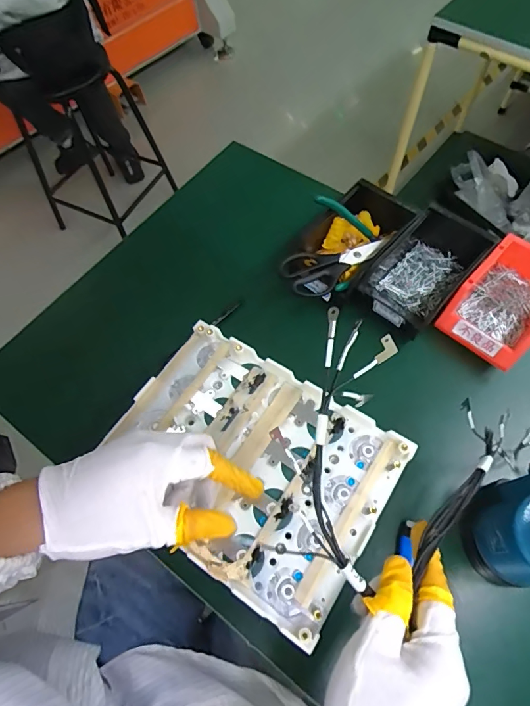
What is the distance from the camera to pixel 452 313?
54.1 cm

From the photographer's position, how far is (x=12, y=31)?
1.126 meters

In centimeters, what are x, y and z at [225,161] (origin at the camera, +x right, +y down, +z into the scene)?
(-7.0, -33.9, 72.8)

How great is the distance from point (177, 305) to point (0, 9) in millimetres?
1089

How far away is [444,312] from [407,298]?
68 millimetres

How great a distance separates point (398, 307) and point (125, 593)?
49.9cm

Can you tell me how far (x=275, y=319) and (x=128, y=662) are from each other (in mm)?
442

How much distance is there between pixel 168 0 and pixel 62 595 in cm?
248.3

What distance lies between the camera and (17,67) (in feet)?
3.951

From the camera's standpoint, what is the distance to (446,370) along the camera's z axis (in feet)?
1.798

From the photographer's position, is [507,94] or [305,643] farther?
[507,94]

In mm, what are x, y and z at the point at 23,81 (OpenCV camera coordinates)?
(-741, -834, 1263)

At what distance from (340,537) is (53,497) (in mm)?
213

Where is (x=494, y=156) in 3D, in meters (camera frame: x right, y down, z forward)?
(0.880, -0.757, 1.583)

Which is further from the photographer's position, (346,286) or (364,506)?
(346,286)

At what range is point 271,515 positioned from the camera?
1.102 ft

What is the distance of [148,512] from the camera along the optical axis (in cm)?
26.3

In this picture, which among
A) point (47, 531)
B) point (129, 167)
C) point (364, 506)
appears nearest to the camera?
point (47, 531)

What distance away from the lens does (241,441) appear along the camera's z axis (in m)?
0.369

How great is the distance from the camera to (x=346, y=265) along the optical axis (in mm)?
576

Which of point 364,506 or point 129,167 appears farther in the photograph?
point 129,167

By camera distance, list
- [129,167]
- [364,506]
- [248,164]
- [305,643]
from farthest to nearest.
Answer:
1. [129,167]
2. [248,164]
3. [364,506]
4. [305,643]

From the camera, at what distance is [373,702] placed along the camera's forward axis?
233mm
